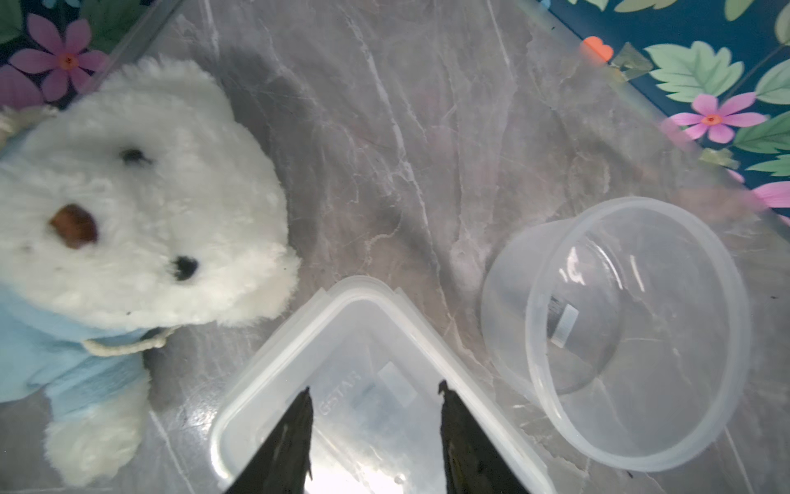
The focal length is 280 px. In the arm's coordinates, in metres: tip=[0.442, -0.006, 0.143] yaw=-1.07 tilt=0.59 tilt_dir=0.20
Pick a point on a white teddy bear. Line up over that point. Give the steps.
White teddy bear: at (128, 192)
Where the gripper would land: (351, 332)
Gap right in the picture ~ -0.101 m
Gap up in the picture ~ 0.074 m
Picture right, in the arm's axes = (cos(yaw), sin(yaw)) = (cos(-1.07), sin(-1.07)) = (0.480, -0.877)
Picture up, in the arm's axes = (-sin(yaw), cos(yaw)) = (0.877, 0.480)
Move = gap right * picture right + gap up * picture up = -0.101 * (0.480, -0.877) + 0.074 * (0.877, 0.480) = (0.016, 0.124) m
Target = tip + move = (0.442, -0.006) + (0.016, 0.124) = (0.458, 0.118) m
Length of the move = sqrt(0.016**2 + 0.124**2) = 0.125 m
Lined up already (within 0.02 m)? 0.125 >= 0.02, so no
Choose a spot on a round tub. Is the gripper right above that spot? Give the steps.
Round tub: at (619, 334)
Where the gripper would land: (351, 332)
Gap right in the picture ~ 0.251 m
Gap up in the picture ~ -0.011 m
Picture right, in the arm's axes = (cos(yaw), sin(yaw)) = (cos(-1.07), sin(-1.07)) = (0.480, -0.877)
Picture up, in the arm's axes = (-sin(yaw), cos(yaw)) = (0.877, 0.480)
Move = gap right * picture right + gap up * picture up = 0.251 * (0.480, -0.877) + (-0.011) * (0.877, 0.480) = (0.111, -0.225) m
Target = tip + move = (0.442, -0.006) + (0.111, -0.225) = (0.553, -0.231) m
Length of the move = sqrt(0.111**2 + (-0.225)**2) = 0.251 m
Lined up (within 0.02 m)? 0.251 >= 0.02, so no
